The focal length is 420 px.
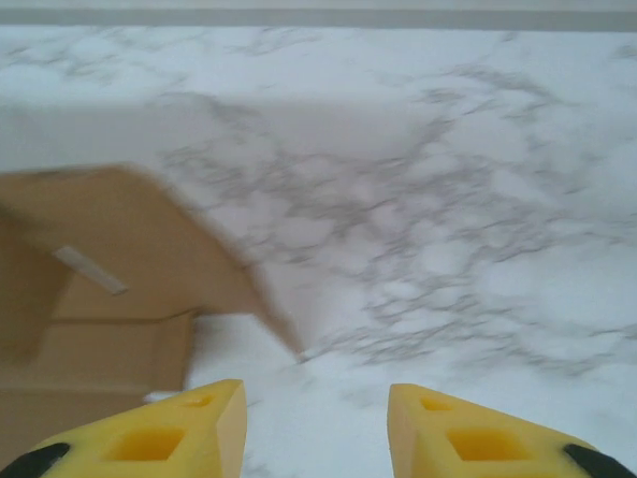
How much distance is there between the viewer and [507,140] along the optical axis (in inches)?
11.90

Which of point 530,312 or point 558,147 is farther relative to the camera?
point 558,147

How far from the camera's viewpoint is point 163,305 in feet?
0.837

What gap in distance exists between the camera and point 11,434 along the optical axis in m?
0.256

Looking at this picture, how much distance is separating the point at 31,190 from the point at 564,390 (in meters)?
0.275

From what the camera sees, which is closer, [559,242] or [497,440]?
[497,440]

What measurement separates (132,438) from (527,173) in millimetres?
293

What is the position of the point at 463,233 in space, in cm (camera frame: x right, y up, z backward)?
(9.6, 0.4, -28.0)

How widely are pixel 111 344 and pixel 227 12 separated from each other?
0.298 meters

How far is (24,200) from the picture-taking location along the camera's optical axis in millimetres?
138

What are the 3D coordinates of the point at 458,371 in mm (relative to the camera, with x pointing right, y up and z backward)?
(82, -78, -249)

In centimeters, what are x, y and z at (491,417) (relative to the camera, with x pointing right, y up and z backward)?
(3.0, -3.1, -7.3)

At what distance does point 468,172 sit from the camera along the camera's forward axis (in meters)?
0.295

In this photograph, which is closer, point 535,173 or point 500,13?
point 535,173

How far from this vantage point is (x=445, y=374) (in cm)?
24.9

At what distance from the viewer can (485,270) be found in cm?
26.9

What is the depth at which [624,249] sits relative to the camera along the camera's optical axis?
0.875 feet

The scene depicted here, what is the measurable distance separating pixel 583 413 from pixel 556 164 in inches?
6.30

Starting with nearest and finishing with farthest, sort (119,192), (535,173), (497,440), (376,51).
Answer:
1. (497,440)
2. (119,192)
3. (535,173)
4. (376,51)

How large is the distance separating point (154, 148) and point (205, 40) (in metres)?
0.113

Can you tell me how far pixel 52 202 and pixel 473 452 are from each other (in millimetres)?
141

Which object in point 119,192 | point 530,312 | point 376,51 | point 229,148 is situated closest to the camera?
point 119,192

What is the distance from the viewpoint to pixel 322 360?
25.7 cm
